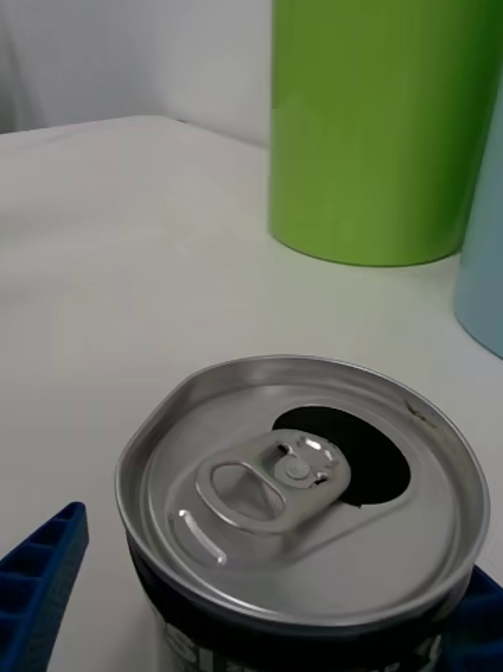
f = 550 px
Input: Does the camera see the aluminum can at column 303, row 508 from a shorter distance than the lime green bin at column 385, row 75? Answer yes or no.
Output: yes
